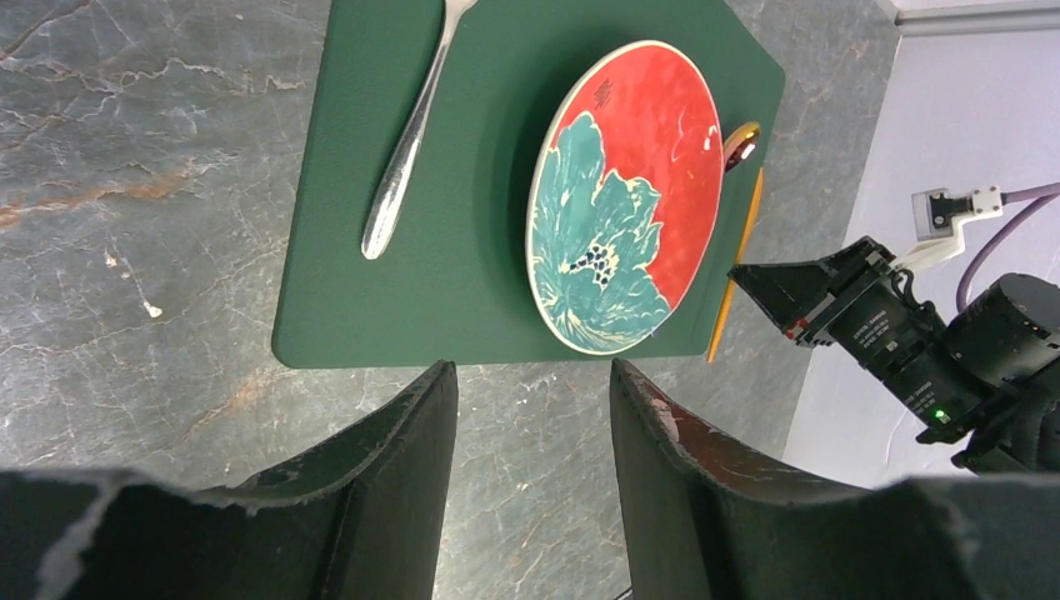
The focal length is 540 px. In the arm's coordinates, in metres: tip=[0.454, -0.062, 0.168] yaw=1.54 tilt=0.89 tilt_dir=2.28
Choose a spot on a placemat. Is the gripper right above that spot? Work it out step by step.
Placemat: pixel (425, 305)
Going straight down, the gripper lands at: (312, 264)
Error right in the image ≈ 0.061 m
Error up in the image ≈ -0.036 m
Image right, in the arm's axes = (cos(yaw), sin(yaw)) = (cos(1.54), sin(1.54)) = (0.031, 1.000)
Image up, in the arm's axes = (-sin(yaw), cos(yaw)) = (-1.000, 0.031)
Move = error right · image right + error up · image up = 0.061 · (0.031, 1.000) + (-0.036) · (-1.000, 0.031) = (0.038, 0.060) m
Target = tip + move = (0.454, -0.062) + (0.038, 0.060) = (0.492, -0.002) m
Length of the move = √(0.038² + 0.060²) = 0.071 m
Lined up (within 0.02 m)? 0.071 ≥ 0.02, so no
